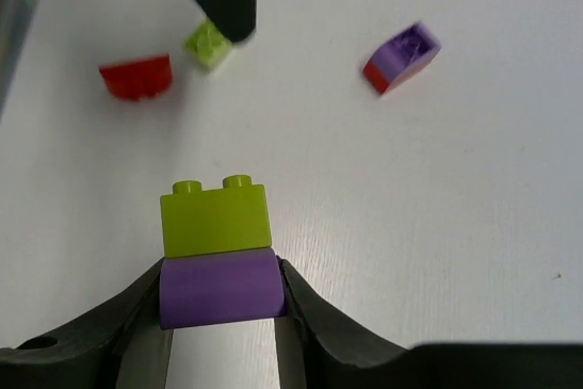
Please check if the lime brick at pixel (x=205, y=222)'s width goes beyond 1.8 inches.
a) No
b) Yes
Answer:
a
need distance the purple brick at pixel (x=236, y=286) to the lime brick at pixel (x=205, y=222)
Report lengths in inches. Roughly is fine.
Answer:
1 inch.
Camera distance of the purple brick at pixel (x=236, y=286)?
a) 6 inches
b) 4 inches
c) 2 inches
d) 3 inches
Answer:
b
